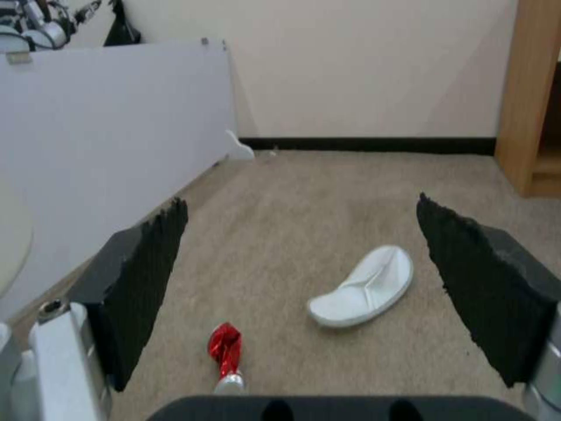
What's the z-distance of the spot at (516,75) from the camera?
900mm
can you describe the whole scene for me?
two dark gripper fingers reach in from the sides over a beige carpeted floor. a white slipper-like item and a shiny red and silver object lie on the carpet between them. there's a white board along the left, a pale wall with a dark baseboard at the back, and part of a wooden cabinet or shelf on the right.
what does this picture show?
a robot gripper's view of a carpeted room with a couple of small items on the floor.
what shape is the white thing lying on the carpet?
long with rounded ends, slightly curved
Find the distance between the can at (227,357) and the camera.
462mm
